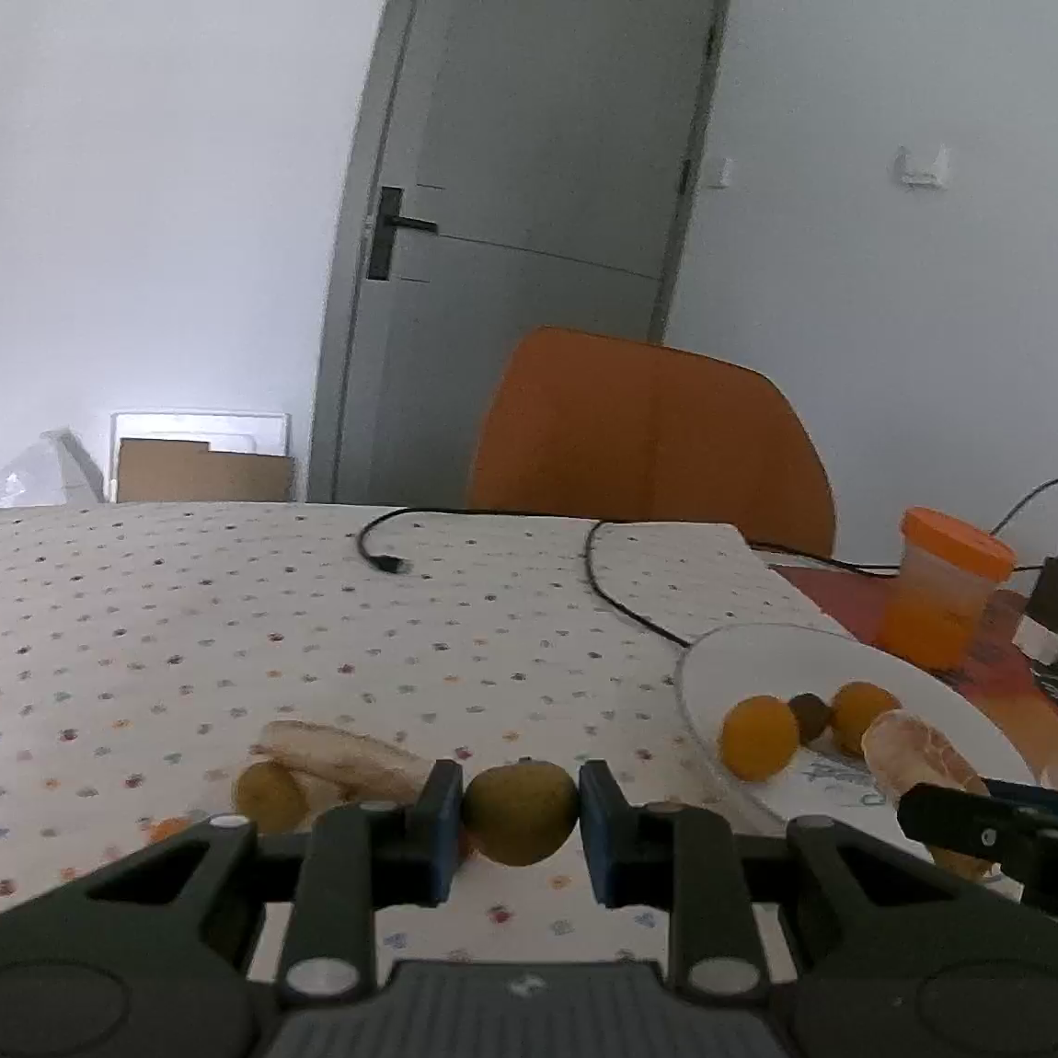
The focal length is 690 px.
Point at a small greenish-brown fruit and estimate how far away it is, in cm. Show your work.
Position in the image: (521, 812)
Edges: (510, 764), (532, 863)
Span in pixels = √((532 − 510)² + (863 − 764)²) = 101 px
True span ≈ 2.2 cm
Depth = focal length × true span / span in pixels = 690 × 2.2 / 101 = 15.0 cm
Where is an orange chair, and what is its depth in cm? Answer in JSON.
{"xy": [652, 433], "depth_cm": 80.9}
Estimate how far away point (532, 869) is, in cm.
24.5
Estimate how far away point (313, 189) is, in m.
1.333
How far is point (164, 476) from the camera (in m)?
1.473
